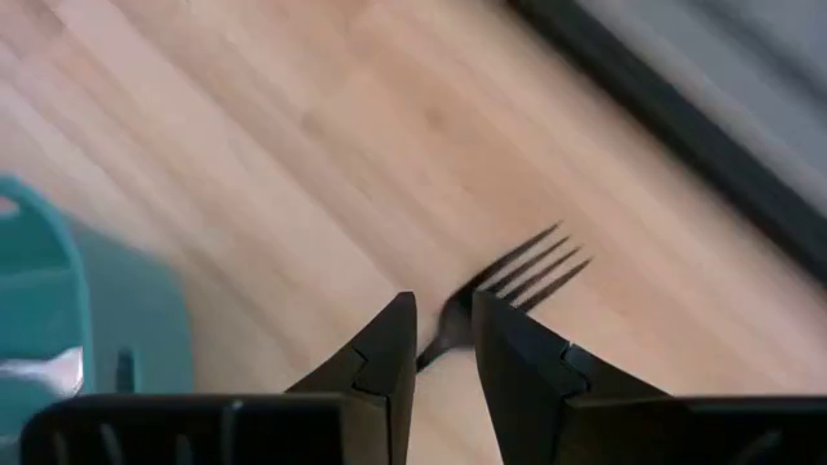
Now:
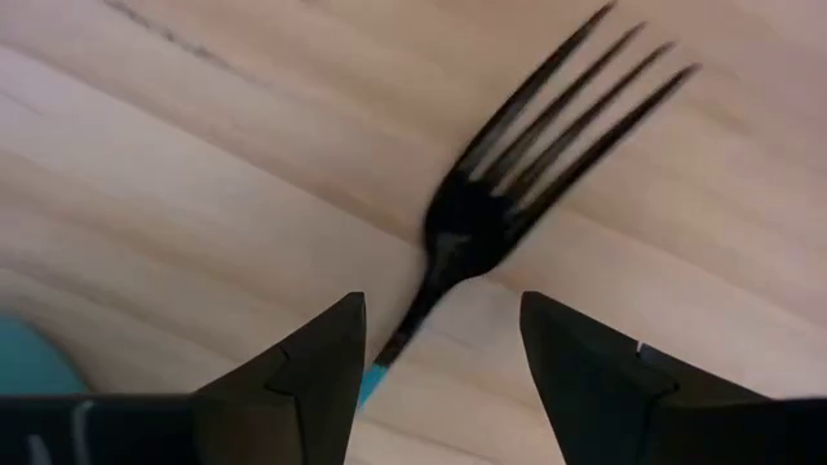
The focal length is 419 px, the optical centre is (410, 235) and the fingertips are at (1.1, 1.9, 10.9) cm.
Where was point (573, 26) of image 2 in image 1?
[538, 230]
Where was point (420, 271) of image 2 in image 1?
[434, 332]
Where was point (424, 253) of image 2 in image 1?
[438, 325]
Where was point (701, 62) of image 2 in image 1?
[594, 260]
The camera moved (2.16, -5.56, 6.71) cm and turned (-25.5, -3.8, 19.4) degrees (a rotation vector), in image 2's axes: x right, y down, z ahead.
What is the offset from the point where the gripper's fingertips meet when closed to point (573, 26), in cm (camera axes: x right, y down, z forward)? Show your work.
Match in image 1: (538, 230)
Lens distortion: small
Without the rotation = (538, 230) rotated by (25.5, 3.8, -19.4) degrees = (544, -28)
Shift in y = -28 − 26 = -54 px
Pixels from centre = -28 − 235 = -263 px
Depth = (focal length × move down − pixels from centre × move ahead) ÷ shift = (419 × (-5.56) − (-263) × 6.71) ÷ (-54) = (-2329.64 − (-1764.73)) ÷ (-54) = -564.91 ÷ (-54) = 10.5 cm
Right of the camera = (x − centre x) × depth ÷ focal length = (573 − 410) × 10.5 ÷ 419 = 4.1 cm
Down from the camera = (y − centre y) × depth ÷ focal length = (26 − 235) × 10.5 ÷ 419 = -5.2 cm
Offset = (right, down, depth) − fingertips = (4.1, -5.2, 10.5) − (1.1, 1.9, 10.9) = (3.0, -7.1, -0.4) cm
Would the fingertips close on that exact spot? no
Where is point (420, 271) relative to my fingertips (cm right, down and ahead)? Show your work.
Match in image 1: (434, 332)
Lens distortion: small
Without the rotation = (434, 332) rotated by (25.5, 3.8, -19.4) degrees = (461, 127)
Shift in y = 127 − 271 = -144 px
Pixels from centre = 127 − 235 = -108 px
Depth = (focal length × move down − pixels from centre × move ahead) ÷ shift = (419 × (-5.56) − (-108) × 6.71) ÷ (-144) = (-2329.64 − (-724.68)) ÷ (-144) = -1604.96 ÷ (-144) = 11.1 cm
Right of the camera = (x − centre x) × depth ÷ focal length = (420 − 410) × 11.1 ÷ 419 = 0.3 cm
Down from the camera = (y − centre y) × depth ÷ focal length = (271 − 235) × 11.1 ÷ 419 = 1.0 cm
Offset = (right, down, depth) − fingertips = (0.3, 1.0, 11.1) − (1.1, 1.9, 10.9) = (-0.8, -0.9, 0.2) cm
Would the fingertips close on that exact spot? yes
